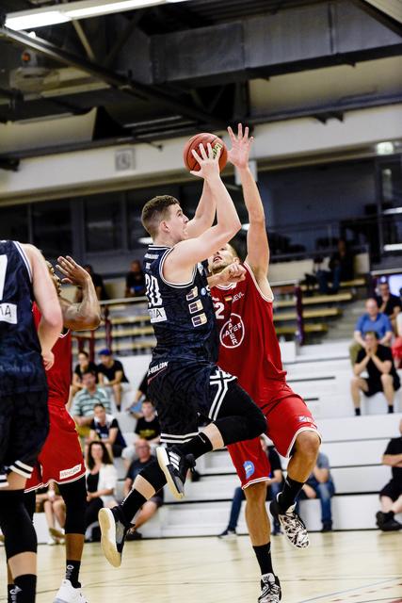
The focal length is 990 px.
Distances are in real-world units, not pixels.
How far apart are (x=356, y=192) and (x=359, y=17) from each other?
6.47 meters

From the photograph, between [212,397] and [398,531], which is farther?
[398,531]

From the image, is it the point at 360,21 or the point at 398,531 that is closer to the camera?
the point at 398,531

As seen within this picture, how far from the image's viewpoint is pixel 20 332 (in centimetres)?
460

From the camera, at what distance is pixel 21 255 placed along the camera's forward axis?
15.3ft

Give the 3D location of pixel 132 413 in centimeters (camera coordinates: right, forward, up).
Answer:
(-118, 1705, -192)

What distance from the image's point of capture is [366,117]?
19766 mm

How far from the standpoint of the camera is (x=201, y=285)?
5.98 m

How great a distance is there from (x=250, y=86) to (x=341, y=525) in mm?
10200

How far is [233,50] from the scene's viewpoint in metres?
16.9

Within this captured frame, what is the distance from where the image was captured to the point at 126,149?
2166cm

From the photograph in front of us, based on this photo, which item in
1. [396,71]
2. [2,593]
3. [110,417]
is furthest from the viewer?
[396,71]

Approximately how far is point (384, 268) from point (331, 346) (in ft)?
10.2

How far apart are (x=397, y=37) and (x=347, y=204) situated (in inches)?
256

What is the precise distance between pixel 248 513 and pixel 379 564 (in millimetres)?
2695

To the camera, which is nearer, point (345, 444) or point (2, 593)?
point (2, 593)

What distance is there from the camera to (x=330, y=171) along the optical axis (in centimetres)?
2227

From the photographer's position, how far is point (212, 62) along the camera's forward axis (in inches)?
671

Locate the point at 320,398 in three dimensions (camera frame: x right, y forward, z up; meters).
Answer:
(1.99, 16.45, -1.61)

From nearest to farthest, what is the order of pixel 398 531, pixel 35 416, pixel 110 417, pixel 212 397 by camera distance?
pixel 35 416, pixel 212 397, pixel 398 531, pixel 110 417

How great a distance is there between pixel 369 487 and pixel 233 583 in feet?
21.4

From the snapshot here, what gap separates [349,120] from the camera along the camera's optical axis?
20.0m

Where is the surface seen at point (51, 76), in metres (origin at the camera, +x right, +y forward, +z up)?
(-2.52, 16.66, 3.78)
